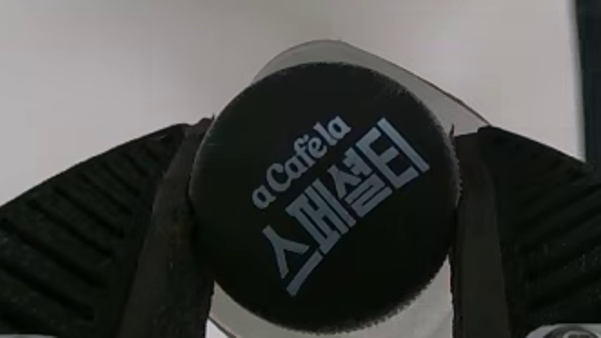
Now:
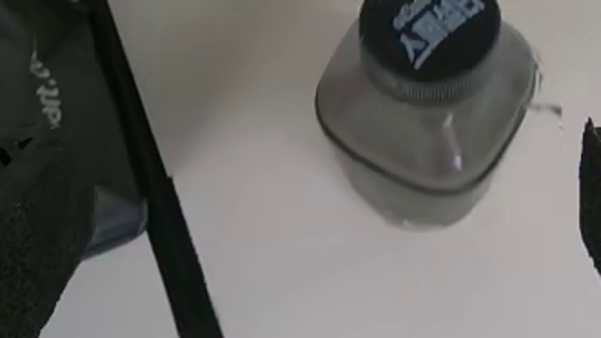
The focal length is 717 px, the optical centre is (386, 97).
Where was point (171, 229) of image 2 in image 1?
out of view
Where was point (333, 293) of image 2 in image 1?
out of view
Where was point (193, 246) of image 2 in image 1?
out of view
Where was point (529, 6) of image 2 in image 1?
out of view
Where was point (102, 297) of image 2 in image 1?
out of view
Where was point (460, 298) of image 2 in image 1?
out of view
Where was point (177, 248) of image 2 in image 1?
out of view
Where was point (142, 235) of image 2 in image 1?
out of view
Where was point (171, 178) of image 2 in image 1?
out of view
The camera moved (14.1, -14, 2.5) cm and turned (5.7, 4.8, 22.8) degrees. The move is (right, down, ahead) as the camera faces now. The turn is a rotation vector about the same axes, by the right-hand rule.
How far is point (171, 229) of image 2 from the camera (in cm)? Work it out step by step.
Same point in image 1: out of view, so can't triangulate
Depth ≈ 34.3 cm
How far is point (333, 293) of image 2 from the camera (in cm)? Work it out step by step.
Same point in image 1: out of view, so can't triangulate
Depth ≈ 32.9 cm
